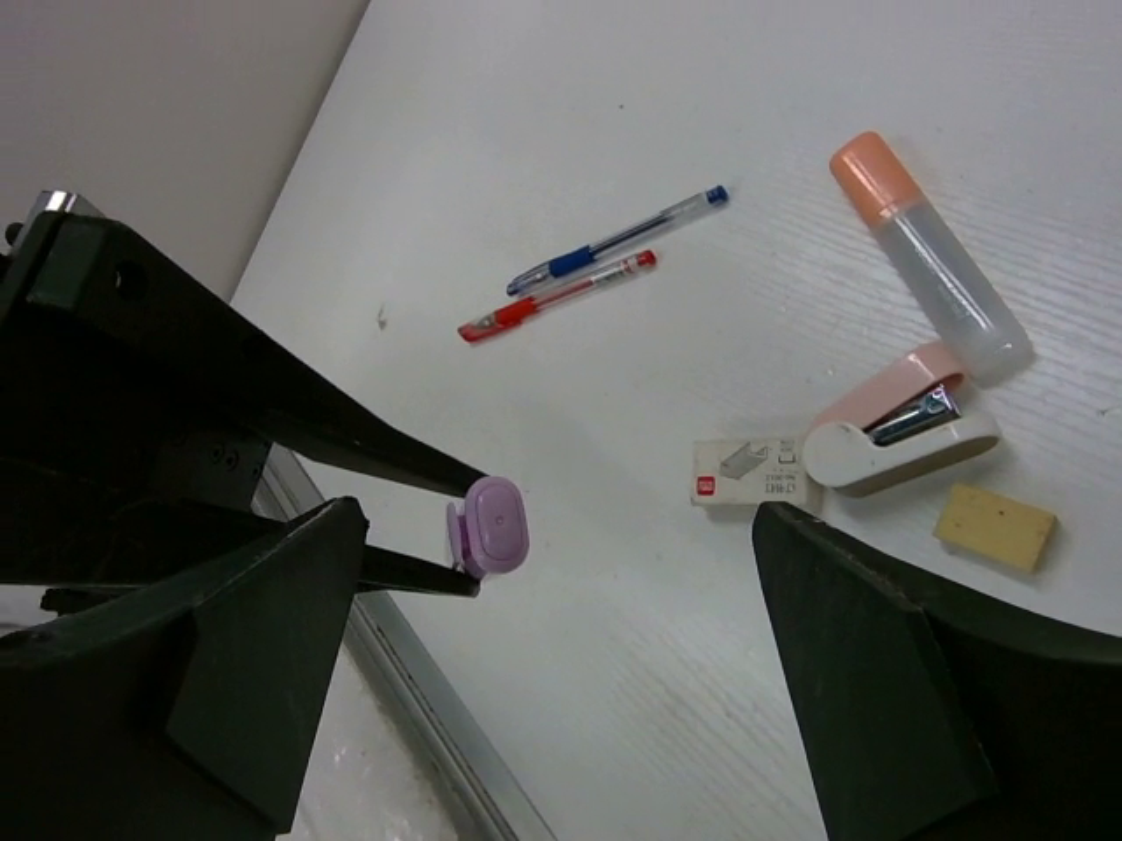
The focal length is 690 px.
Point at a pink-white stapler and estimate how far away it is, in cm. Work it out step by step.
Pixel: (894, 430)
Edges: (814, 477), (953, 398)
Span in pixels = sqrt((953 - 814)**2 + (477 - 398)**2) = 160 px
Real span ~ 5.6 cm
Distance from the camera = focal length * real span / span in pixels = 690 * 5.6 / 160 = 24.1 cm
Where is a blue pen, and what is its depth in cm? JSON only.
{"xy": [623, 237], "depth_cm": 38.7}
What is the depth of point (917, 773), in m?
0.079
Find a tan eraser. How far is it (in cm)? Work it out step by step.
Pixel: (998, 528)
Edges: (984, 557), (1006, 498)
Span in pixels = sqrt((1006 - 984)**2 + (557 - 498)**2) = 63 px
Real span ~ 2.2 cm
Distance from the camera = focal length * real span / span in pixels = 690 * 2.2 / 63 = 24.1 cm
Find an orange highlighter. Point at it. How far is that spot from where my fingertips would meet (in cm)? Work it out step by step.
Where the fingertips would meet: pixel (555, 514), depth ~ 14.9 cm
Orange highlighter: pixel (930, 263), depth ~ 26.9 cm
Forward = object depth - fingertip depth = 26.9 - 14.9 = 12.0 cm
Right of the fingertips ~ 14.7 cm
Down from the fingertips ~ -8.1 cm
Total distance = sqrt(forward**2 + right**2 + down**2) = sqrt(12.0**2 + 14.7**2 + (-8.1)**2) = 20.6 cm
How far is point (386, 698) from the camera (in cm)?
44.0
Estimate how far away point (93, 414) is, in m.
0.149
